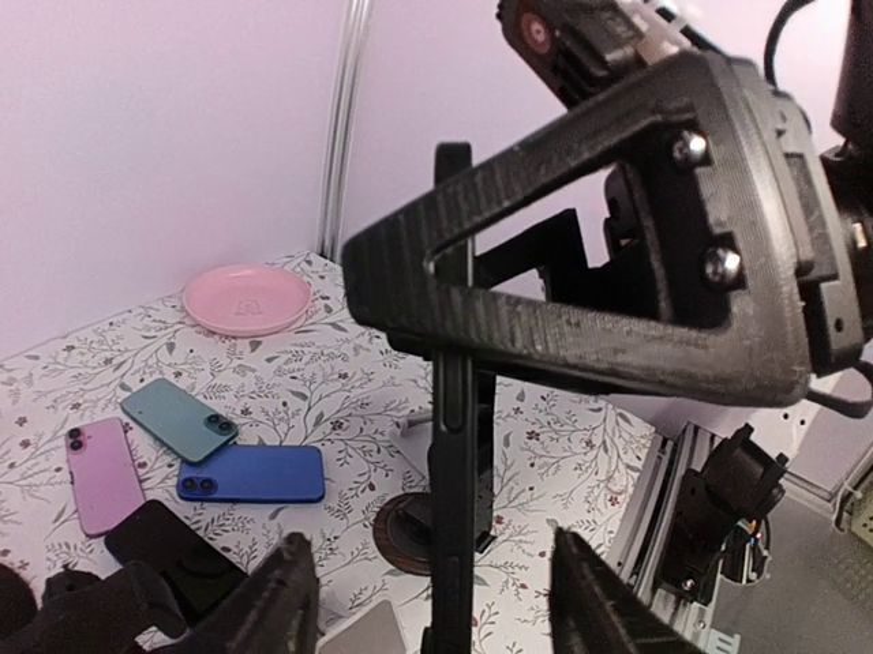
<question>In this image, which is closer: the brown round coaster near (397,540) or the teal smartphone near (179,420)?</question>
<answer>brown round coaster</answer>
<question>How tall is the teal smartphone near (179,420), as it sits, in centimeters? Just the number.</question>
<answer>1.7</answer>
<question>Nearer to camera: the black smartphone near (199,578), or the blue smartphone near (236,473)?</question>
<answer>black smartphone</answer>
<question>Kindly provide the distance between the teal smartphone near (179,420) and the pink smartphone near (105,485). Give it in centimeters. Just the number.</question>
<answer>11.3</answer>
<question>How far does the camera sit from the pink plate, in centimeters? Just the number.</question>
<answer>67.1</answer>
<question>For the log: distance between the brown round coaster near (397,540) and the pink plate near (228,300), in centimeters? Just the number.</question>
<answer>46.2</answer>
